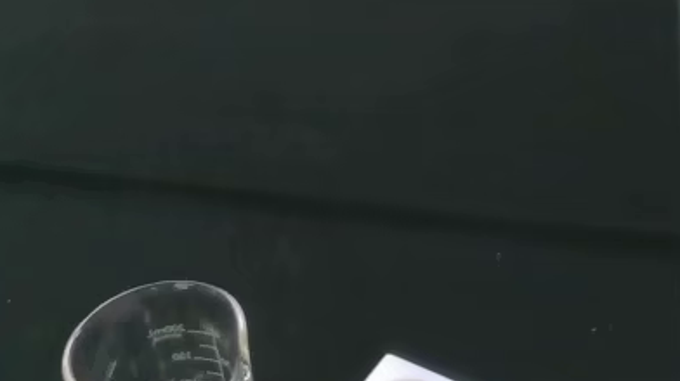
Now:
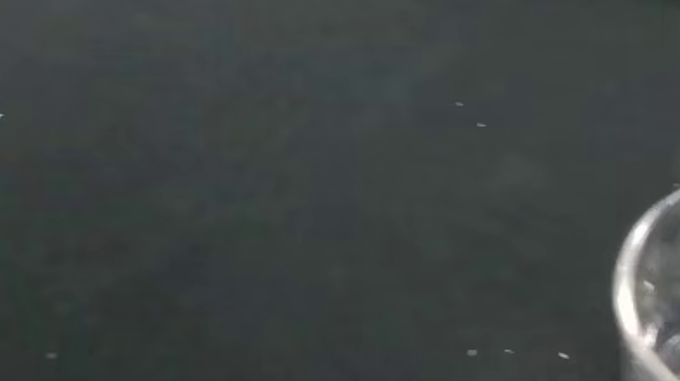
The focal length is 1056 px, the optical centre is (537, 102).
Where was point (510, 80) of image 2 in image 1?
[29, 265]
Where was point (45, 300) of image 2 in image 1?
out of view
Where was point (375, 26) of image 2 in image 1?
out of view
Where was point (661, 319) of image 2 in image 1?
out of view
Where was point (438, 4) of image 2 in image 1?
out of view
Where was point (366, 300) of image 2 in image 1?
out of view
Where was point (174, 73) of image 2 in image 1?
out of view
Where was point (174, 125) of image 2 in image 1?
out of view
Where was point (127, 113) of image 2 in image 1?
out of view
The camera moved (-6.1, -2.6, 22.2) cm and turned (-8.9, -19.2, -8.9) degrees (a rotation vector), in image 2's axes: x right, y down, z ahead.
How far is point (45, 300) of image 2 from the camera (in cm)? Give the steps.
In image 1: out of view, so can't triangulate
Estimated depth ≈ 35.4 cm
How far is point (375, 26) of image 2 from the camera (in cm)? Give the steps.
In image 1: out of view, so can't triangulate
Estimated depth ≈ 44.5 cm
